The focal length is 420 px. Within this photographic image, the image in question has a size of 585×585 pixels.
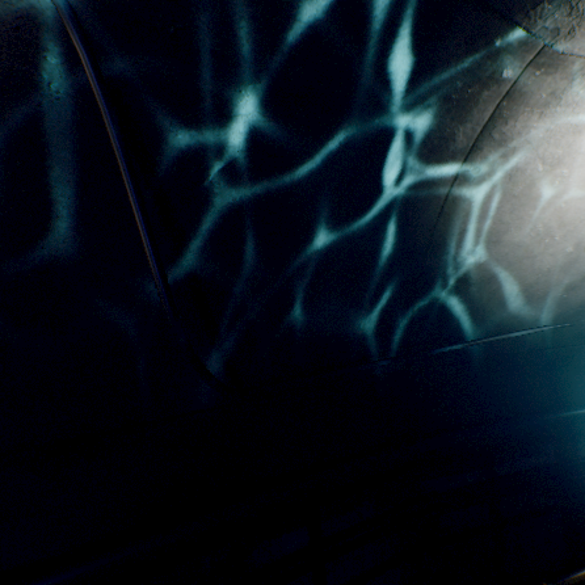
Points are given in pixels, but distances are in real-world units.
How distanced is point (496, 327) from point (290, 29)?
113 inches

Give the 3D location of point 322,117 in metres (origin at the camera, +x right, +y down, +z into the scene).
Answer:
(0.14, -0.79, 1.93)

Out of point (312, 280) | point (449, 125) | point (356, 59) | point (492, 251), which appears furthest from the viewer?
point (492, 251)

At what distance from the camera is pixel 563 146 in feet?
8.32

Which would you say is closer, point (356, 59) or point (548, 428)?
point (356, 59)

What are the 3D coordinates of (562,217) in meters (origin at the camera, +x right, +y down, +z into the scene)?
(2.06, -0.57, 3.05)

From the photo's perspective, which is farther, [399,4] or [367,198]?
[367,198]

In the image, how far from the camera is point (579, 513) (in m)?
3.66

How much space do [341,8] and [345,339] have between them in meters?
1.95

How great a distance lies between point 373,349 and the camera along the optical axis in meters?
3.09

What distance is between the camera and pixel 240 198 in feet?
6.86

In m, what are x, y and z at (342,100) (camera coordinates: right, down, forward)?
(0.23, -0.85, 1.89)

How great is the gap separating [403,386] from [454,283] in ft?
2.99

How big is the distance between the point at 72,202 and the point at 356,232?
4.88ft

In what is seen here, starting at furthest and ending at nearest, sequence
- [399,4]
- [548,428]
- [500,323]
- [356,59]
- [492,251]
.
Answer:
[548,428] > [500,323] > [492,251] > [356,59] > [399,4]

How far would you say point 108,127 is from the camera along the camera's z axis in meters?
1.46

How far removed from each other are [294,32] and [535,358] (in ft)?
11.1

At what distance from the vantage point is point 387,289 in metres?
2.95

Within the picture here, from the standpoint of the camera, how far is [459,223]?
2860 mm

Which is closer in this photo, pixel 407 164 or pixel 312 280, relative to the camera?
pixel 407 164

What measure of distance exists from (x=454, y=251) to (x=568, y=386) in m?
1.97

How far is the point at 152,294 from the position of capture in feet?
7.00

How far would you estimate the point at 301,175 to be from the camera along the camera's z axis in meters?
2.13
